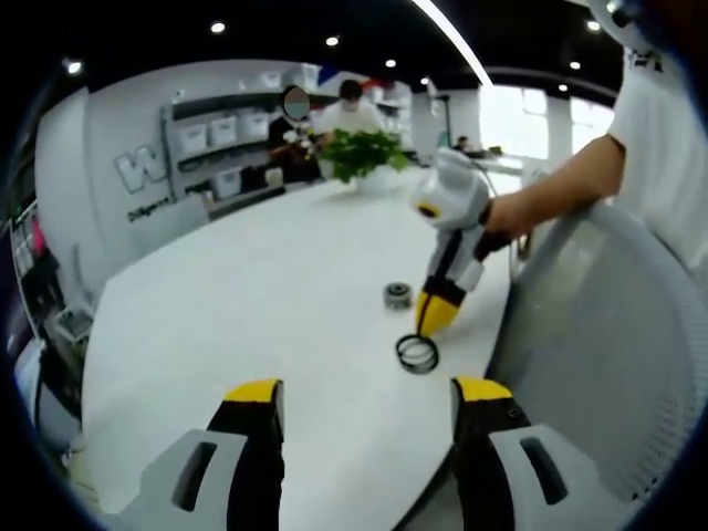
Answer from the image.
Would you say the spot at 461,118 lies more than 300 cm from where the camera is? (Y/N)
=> Y
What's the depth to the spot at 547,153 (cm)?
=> Approximately 313.4 cm.
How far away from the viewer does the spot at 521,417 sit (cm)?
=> I'd estimate 6.0 cm.
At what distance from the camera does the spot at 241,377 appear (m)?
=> It's about 0.231 m away.
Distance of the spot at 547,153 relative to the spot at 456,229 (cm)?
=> Around 514.3 cm.
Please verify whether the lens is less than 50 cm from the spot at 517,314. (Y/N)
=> Y
